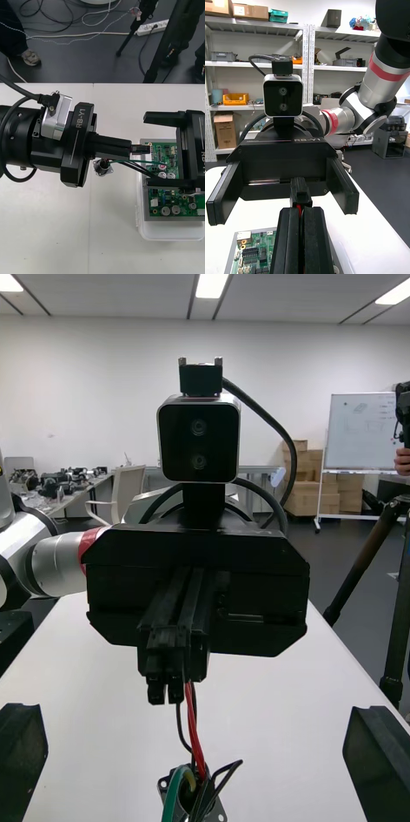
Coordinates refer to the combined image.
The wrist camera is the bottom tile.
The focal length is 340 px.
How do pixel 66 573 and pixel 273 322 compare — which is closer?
pixel 66 573

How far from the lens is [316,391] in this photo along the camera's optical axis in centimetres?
484.7

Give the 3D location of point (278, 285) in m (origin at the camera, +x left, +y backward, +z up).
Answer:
(-0.801, -3.717, 2.857)

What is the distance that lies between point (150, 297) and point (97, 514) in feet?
8.873

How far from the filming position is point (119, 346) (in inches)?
179.74

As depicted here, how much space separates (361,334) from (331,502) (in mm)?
2332

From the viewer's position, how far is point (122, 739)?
1.695 feet

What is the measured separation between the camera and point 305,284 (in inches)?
145.72

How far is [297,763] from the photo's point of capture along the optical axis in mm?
483

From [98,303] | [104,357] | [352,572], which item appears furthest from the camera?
[104,357]

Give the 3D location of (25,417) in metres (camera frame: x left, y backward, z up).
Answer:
(2.526, -4.737, 1.837)

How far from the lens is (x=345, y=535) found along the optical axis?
14.874ft

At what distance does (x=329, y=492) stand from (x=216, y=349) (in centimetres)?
252.2

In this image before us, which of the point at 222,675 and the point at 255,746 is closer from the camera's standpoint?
the point at 255,746

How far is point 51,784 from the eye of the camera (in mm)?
442

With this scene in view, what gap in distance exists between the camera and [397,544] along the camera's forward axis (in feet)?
14.111

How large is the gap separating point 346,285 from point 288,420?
161.8cm

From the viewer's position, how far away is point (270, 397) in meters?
4.837

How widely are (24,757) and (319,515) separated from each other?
518.7cm

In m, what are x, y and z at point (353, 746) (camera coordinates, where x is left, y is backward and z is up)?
(-0.041, -0.095, -0.055)

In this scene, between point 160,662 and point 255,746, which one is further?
point 255,746

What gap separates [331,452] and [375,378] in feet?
5.138

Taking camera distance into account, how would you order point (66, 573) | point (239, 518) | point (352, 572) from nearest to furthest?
point (239, 518) < point (66, 573) < point (352, 572)
